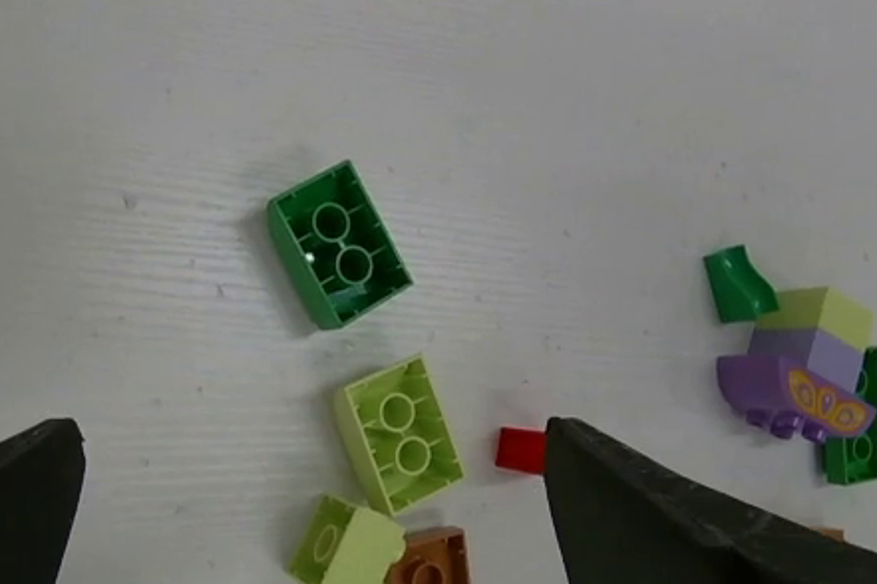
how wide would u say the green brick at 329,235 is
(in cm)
3.5 cm
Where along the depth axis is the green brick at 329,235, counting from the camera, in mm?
264 mm
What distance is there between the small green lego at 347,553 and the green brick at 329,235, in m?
0.105 m
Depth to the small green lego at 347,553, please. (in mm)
246 mm
